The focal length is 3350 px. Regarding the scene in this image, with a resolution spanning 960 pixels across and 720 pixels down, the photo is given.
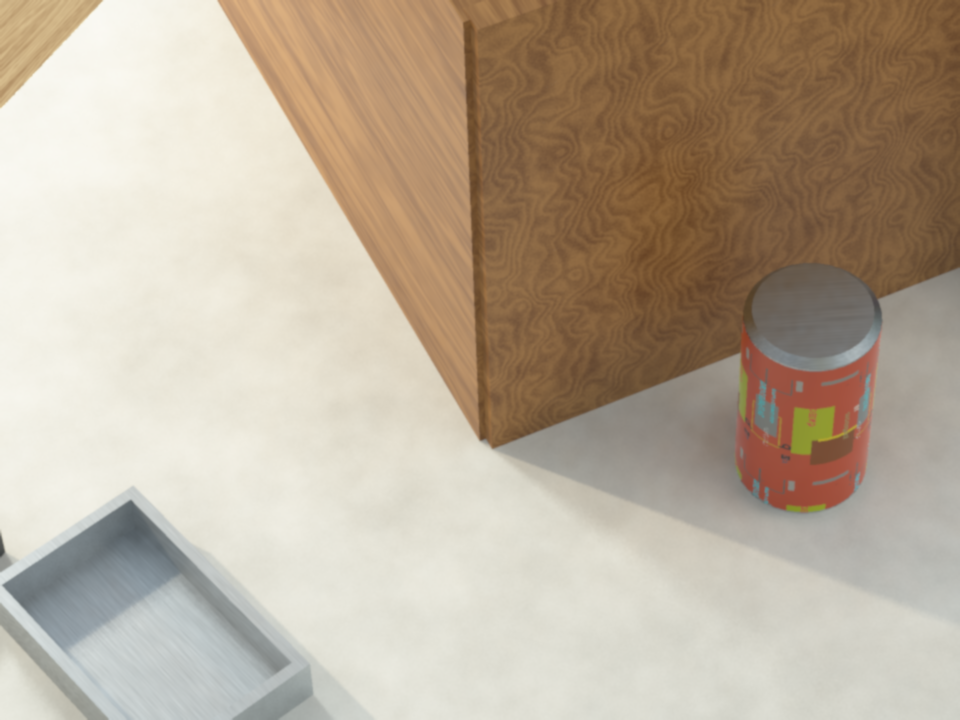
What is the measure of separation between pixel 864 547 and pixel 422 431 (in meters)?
0.232

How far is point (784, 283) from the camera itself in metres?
1.600

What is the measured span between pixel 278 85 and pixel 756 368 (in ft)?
1.227

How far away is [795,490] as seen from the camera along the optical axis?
1.646 metres

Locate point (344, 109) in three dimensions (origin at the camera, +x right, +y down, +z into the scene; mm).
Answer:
(-69, -128, 1715)

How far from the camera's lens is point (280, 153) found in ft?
5.989

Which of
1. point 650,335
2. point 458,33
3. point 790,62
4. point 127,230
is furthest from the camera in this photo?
point 127,230

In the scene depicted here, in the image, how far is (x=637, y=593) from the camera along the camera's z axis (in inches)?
64.47

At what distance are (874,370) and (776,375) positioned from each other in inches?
2.06

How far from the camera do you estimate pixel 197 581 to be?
1.634 m

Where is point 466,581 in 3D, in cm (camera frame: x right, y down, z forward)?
(-0.7, 10.9, 164.5)

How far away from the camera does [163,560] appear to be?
165.3 centimetres

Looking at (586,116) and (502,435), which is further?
(502,435)

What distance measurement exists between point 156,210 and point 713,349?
0.315m

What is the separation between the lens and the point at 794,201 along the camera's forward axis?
1655 millimetres

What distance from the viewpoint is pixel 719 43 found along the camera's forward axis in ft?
5.053

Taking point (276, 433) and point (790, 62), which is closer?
point (790, 62)
